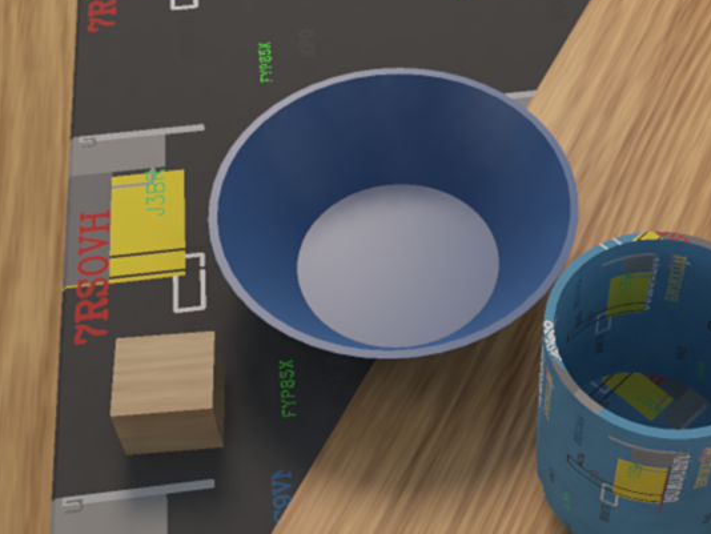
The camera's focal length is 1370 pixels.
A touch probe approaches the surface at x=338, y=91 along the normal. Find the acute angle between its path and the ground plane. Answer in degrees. 31
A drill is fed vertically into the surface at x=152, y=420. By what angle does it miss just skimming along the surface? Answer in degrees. 1
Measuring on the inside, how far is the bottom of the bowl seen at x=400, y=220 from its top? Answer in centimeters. 3.7
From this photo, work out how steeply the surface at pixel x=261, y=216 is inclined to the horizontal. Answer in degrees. 56
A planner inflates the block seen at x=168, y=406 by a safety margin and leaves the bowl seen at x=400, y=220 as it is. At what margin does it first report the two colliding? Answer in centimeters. 1.6
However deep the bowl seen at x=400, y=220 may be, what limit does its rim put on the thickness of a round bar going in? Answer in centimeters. 12.5
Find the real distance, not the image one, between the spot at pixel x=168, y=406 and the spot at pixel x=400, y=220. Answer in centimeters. 12.2
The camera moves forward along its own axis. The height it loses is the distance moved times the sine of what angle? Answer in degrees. 54
